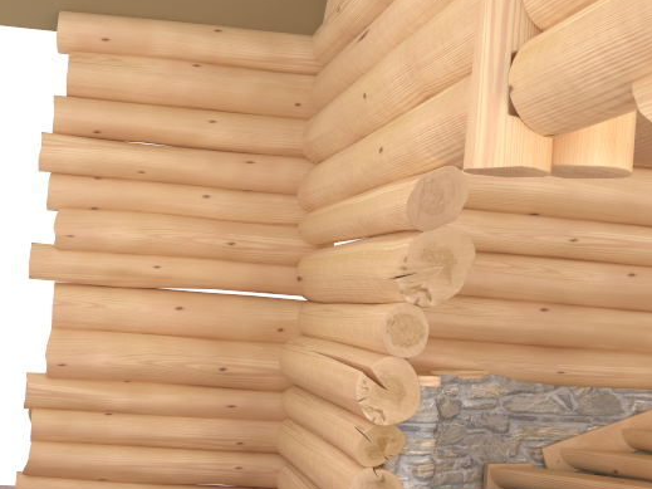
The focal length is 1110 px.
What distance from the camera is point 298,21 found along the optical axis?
1036 cm

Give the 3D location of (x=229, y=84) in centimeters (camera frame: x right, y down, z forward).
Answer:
(-88, -143, 1017)

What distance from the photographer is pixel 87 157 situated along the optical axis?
32.4 feet

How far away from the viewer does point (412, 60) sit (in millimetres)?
6754

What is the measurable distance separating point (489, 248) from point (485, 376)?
3.28 ft

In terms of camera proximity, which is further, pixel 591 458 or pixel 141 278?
pixel 141 278

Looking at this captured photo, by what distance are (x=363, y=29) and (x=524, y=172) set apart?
13.1ft

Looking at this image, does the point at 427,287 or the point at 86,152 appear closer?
the point at 427,287

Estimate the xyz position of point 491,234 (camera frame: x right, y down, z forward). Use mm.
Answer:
(1281, -72, 8734)

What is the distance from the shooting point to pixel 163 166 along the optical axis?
32.8 ft

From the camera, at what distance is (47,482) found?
387 inches

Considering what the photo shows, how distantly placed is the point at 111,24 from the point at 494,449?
4.97 m

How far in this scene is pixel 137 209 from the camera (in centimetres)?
1009

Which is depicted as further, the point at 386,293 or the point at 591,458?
the point at 591,458

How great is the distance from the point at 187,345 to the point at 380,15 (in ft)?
12.1

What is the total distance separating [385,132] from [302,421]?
3052mm

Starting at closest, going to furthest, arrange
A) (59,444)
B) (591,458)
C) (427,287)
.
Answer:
(427,287) < (591,458) < (59,444)

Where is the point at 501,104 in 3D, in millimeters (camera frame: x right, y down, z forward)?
(788, -622, 5122)

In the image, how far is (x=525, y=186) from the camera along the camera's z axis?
344 inches

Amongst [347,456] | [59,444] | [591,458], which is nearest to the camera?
[347,456]

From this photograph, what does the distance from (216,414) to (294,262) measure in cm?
158

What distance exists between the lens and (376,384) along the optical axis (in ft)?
23.8

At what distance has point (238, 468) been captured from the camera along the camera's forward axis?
33.2 feet
